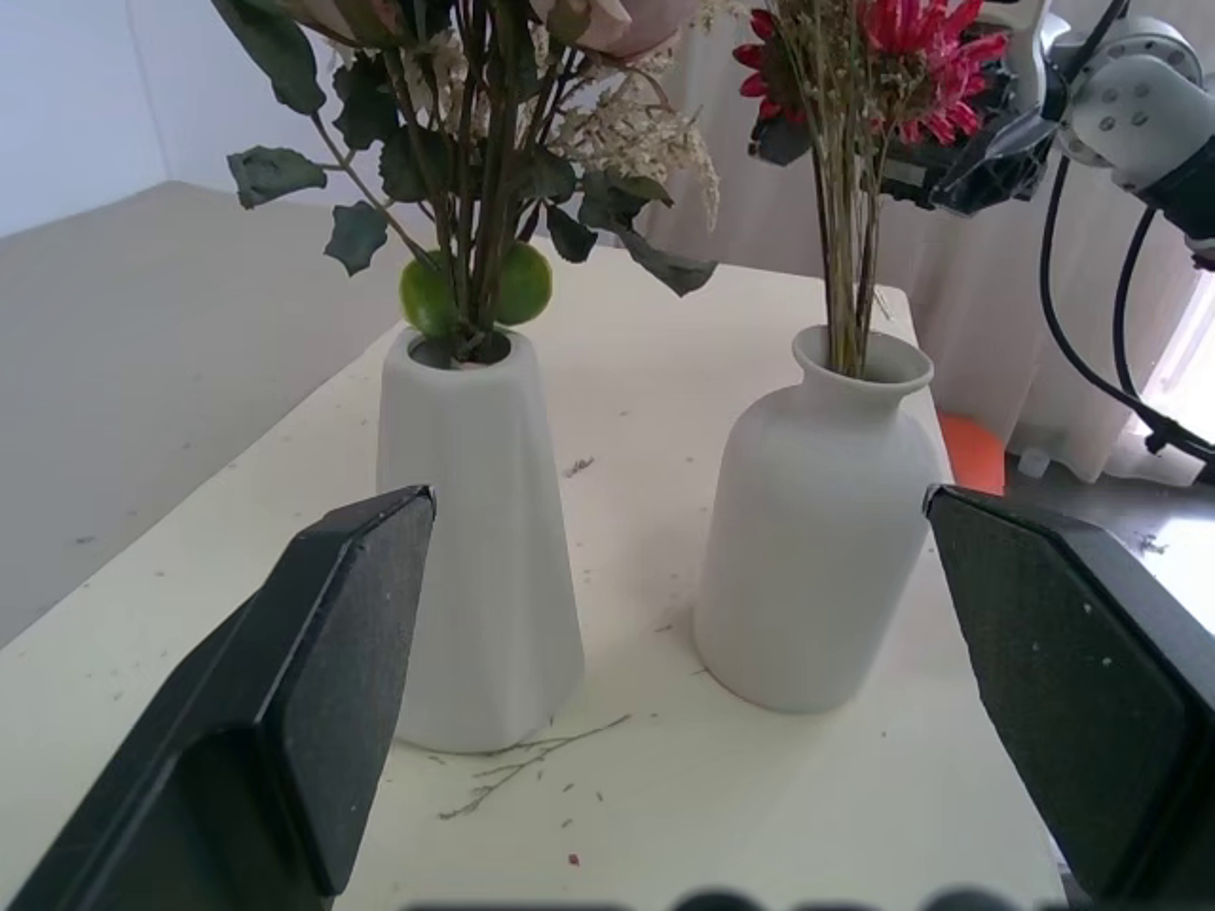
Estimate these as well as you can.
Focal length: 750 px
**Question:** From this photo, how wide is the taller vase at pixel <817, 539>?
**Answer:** ~0.074 m

